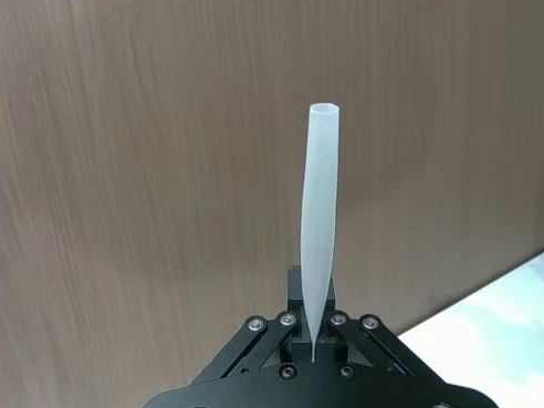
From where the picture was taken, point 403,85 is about 43.0cm away.
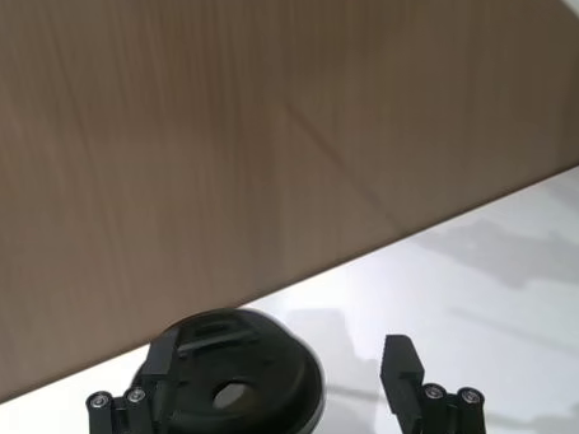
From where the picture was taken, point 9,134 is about 29.9cm away.
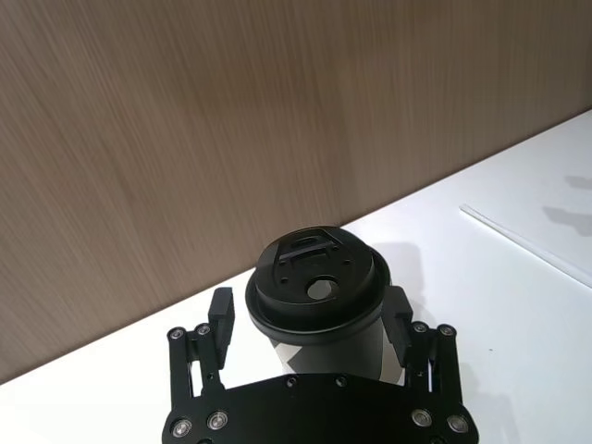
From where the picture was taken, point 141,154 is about 31.7cm away.
